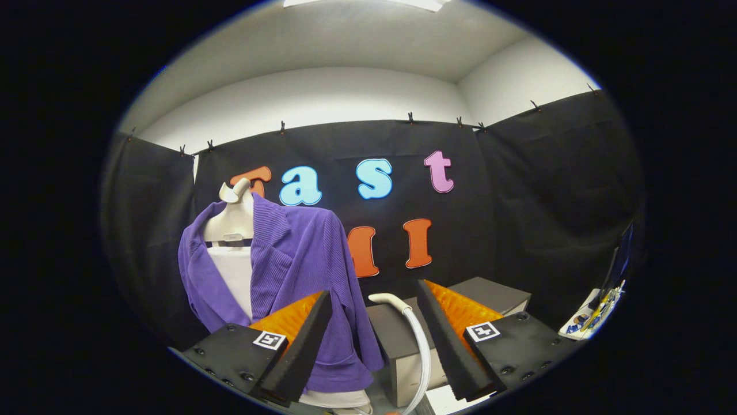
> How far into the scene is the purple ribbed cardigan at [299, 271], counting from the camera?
31.5 cm
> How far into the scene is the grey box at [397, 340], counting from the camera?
40.7 cm
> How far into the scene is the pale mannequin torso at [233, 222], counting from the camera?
31.3 cm
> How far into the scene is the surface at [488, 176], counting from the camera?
116.9 cm
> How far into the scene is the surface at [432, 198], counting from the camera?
107.0 cm
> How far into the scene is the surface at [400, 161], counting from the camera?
105.2 cm
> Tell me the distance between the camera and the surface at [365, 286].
100.3 cm
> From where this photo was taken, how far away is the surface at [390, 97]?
157.9 cm
